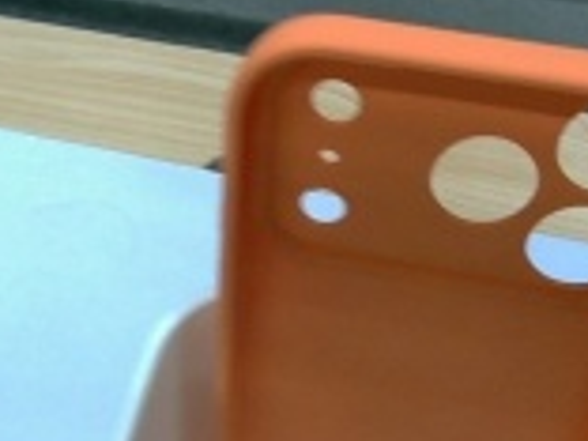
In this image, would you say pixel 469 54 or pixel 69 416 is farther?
pixel 69 416

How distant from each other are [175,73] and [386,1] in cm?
115.2

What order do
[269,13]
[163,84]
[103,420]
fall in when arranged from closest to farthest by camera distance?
[103,420], [163,84], [269,13]

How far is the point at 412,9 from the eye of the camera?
1.453m

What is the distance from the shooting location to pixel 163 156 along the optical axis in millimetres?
344

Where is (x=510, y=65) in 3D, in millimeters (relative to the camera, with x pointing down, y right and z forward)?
(-21, 29, 112)

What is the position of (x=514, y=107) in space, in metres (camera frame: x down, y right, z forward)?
(-0.016, 0.031, 0.116)

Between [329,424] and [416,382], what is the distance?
2.2cm

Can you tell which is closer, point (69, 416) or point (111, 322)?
point (69, 416)

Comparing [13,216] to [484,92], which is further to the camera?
[13,216]

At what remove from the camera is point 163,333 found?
14.8 centimetres

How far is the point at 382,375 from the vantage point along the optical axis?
0.494 feet

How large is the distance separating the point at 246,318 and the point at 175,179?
0.168m

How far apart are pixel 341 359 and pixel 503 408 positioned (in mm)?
31

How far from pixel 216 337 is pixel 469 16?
137.4cm

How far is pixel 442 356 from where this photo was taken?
0.145 metres

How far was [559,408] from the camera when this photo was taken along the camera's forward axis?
148mm

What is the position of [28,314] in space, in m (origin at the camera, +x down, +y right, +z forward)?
(0.031, -0.087, 0.264)

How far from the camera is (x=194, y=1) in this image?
145.4 cm

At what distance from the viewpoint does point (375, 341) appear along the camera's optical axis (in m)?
0.146

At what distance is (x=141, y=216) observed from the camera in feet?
0.965

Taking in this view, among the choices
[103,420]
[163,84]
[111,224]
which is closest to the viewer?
[103,420]

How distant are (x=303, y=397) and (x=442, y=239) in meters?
0.046
